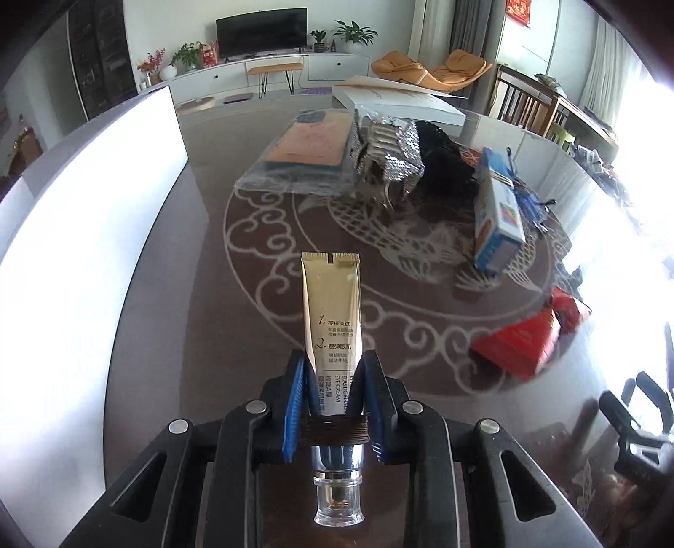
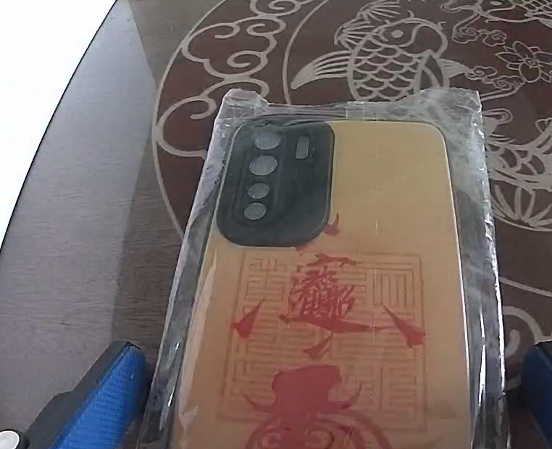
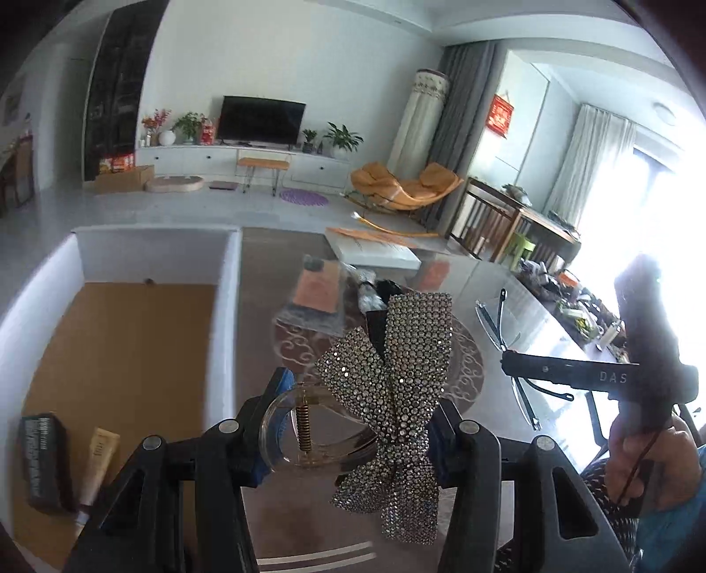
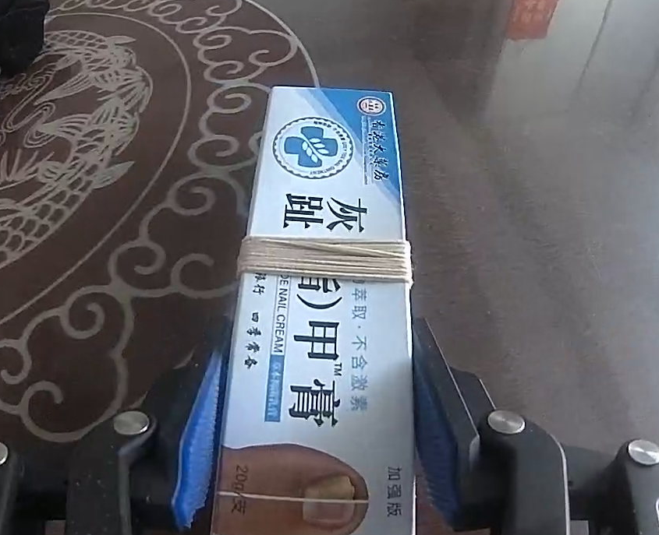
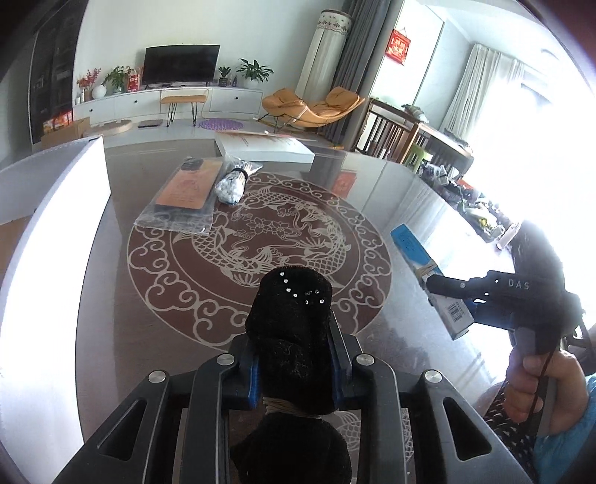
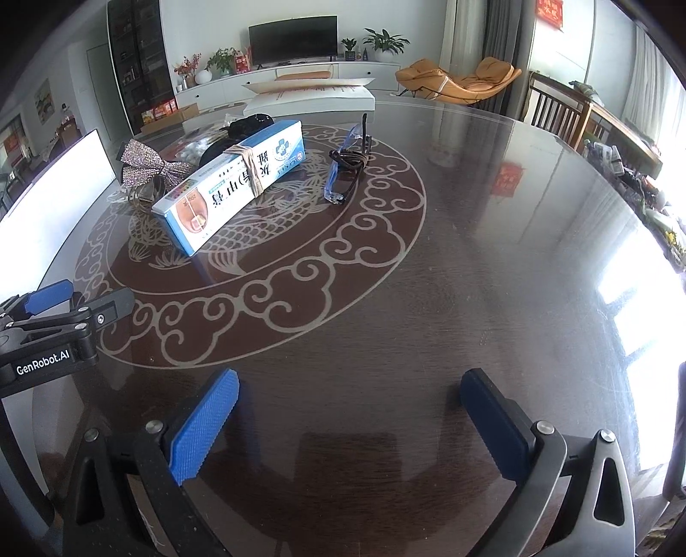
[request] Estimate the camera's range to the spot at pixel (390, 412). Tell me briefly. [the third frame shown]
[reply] The camera is 8.1cm from the spot at pixel (390, 412).
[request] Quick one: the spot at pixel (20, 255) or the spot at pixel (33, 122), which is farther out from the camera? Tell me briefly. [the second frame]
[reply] Probably the spot at pixel (33, 122).
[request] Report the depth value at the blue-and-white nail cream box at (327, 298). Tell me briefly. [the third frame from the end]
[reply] Somewhere near 11.1cm.
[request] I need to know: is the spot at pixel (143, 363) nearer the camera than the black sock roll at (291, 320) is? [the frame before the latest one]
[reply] No
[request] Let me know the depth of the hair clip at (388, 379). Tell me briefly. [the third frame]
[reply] Close to 8.5cm.
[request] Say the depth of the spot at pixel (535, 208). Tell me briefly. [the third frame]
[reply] The depth is 294.2cm.
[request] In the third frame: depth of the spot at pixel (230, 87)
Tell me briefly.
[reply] Close to 209.0cm.
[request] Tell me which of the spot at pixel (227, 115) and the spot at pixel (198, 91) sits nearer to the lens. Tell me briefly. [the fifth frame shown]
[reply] The nearer one is the spot at pixel (198, 91).
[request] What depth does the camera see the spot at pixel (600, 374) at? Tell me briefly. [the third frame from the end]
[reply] It's 14.1cm away.
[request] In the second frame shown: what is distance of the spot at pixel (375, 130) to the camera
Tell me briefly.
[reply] That's 12.3cm.
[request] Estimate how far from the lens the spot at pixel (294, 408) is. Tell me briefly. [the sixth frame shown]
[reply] 11.9cm, roughly.
